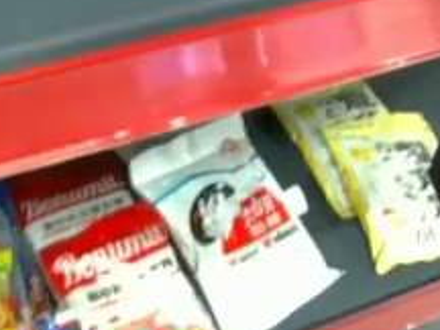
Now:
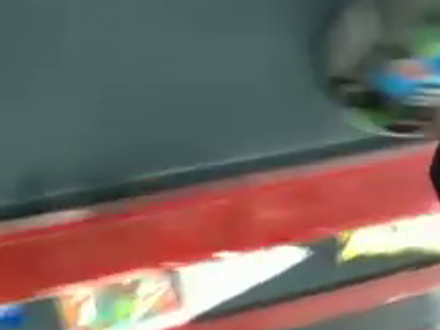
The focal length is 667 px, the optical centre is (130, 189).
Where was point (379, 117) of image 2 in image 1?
out of view
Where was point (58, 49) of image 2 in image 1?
out of view
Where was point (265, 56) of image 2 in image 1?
out of view
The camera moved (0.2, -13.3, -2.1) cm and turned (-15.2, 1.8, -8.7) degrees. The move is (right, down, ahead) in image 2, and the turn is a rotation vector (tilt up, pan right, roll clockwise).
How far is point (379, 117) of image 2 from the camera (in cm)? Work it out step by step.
Same point in image 1: out of view, so can't triangulate
Depth ≈ 28.2 cm
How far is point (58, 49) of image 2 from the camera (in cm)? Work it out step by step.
Same point in image 1: out of view, so can't triangulate
Depth ≈ 28.7 cm
